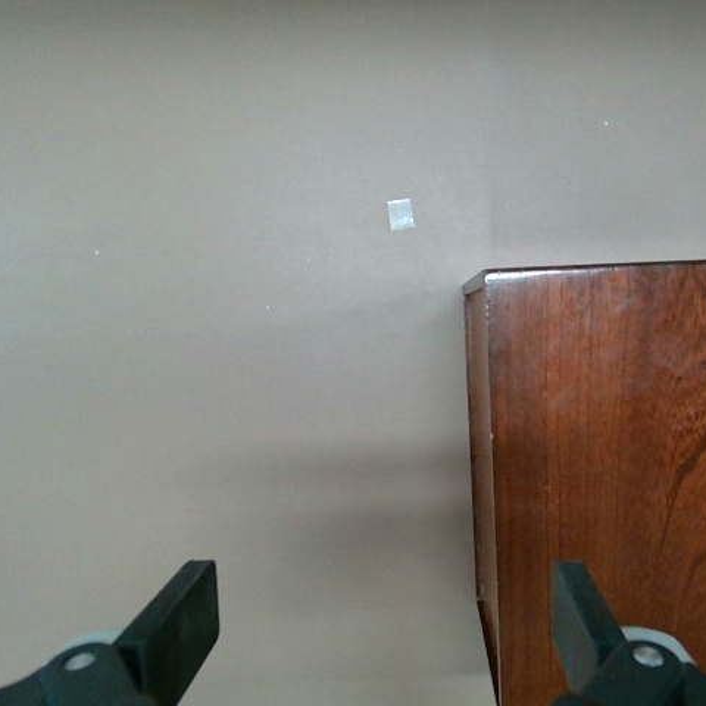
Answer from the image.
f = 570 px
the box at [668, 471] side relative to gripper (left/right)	right
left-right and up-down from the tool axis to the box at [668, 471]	18.0 cm right, then 3.5 cm down
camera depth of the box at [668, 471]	39.3 cm
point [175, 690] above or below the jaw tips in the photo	below
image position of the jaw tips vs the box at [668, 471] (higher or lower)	lower
